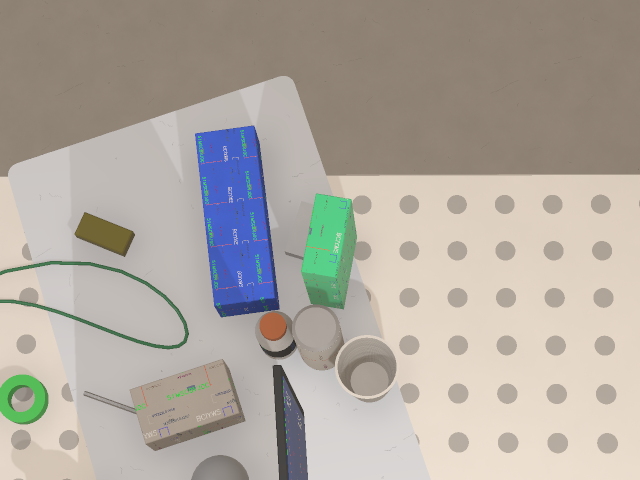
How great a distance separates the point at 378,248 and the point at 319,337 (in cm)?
19.8

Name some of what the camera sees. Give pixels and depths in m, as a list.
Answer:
- box (187, 405): 1.859 m
- bottle (275, 335): 1.849 m

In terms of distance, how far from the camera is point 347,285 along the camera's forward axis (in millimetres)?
1941

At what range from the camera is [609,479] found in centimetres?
188.3

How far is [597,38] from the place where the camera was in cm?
296.3

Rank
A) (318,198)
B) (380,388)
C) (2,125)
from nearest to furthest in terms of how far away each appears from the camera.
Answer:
(318,198) → (380,388) → (2,125)

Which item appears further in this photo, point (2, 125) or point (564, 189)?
point (2, 125)

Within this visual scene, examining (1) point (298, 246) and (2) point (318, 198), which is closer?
(2) point (318, 198)

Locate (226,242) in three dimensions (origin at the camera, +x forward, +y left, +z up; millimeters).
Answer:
(1904, 108, -3)

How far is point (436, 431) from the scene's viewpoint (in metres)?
1.907

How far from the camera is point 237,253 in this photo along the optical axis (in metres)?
1.900

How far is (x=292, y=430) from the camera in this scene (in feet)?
5.236

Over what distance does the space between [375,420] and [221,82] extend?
120.3cm

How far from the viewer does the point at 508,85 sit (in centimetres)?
295.1

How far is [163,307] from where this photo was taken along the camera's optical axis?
1.960m

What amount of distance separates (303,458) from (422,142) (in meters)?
1.278

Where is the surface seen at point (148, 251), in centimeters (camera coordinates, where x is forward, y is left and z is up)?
(197.8, 20.5, -1.4)

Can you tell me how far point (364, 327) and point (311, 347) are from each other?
15.2 centimetres
